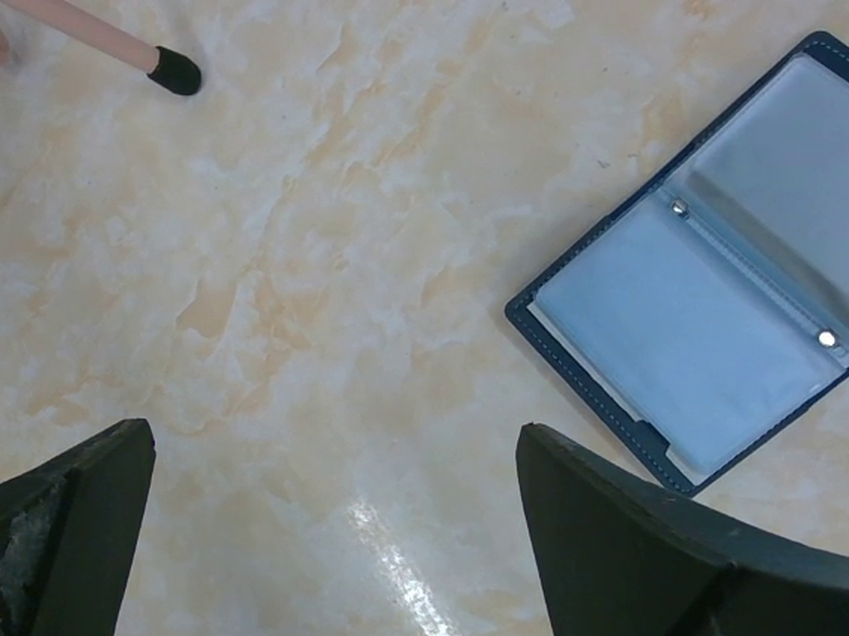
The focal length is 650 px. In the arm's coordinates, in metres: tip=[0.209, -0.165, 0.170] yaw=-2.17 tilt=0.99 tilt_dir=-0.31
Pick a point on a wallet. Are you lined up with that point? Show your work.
Wallet: pixel (758, 271)
Spot straight below the gripper: (461, 420)
Error right in the picture: about 0.115 m
Error up in the picture: about 0.058 m
Picture right, in the arm's axes = (cos(yaw), sin(yaw)) = (cos(-2.17), sin(-2.17)) = (-0.564, -0.826)
Picture up, in the arm's axes = (-sin(yaw), cos(yaw)) = (0.826, -0.564)
Move = error right * picture right + error up * picture up = 0.115 * (-0.564, -0.826) + 0.058 * (0.826, -0.564) = (-0.017, -0.128) m
Target = tip + move = (0.209, -0.165) + (-0.017, -0.128) = (0.192, -0.293) m
Length of the move = sqrt((-0.017)^2 + (-0.128)^2) = 0.129 m
Lined up (within 0.02 m)? 0.129 >= 0.02, so no
